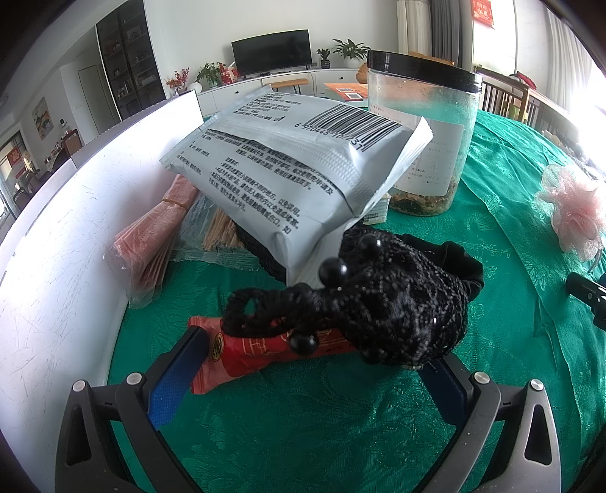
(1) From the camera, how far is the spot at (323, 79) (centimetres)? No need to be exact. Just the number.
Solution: 198
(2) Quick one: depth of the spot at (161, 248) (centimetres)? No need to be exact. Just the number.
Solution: 14
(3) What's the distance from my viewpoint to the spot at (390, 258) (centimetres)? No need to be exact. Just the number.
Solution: 6
